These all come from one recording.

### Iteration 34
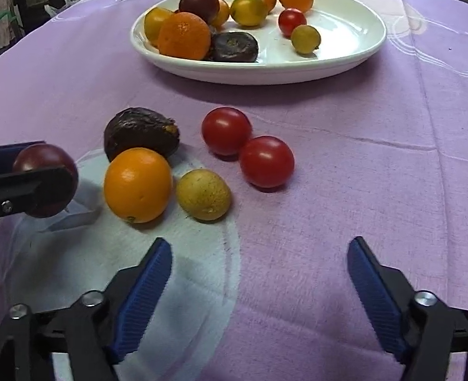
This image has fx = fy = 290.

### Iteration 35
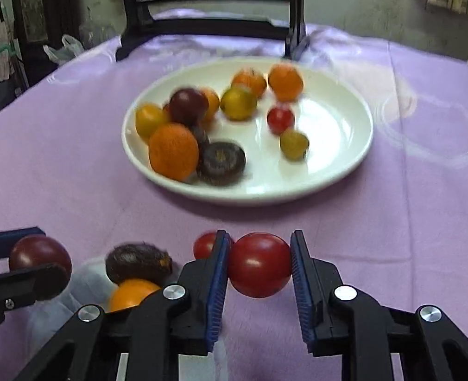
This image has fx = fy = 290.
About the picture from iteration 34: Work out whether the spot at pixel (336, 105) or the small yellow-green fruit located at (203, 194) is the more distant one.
Probably the spot at pixel (336, 105).

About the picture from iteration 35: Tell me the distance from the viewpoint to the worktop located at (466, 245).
It's about 0.175 m away.

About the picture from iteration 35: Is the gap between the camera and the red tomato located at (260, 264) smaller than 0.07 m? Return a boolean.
false

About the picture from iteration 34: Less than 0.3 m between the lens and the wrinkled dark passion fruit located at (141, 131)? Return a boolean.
true

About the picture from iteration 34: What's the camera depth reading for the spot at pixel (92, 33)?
Depth: 0.328 m.

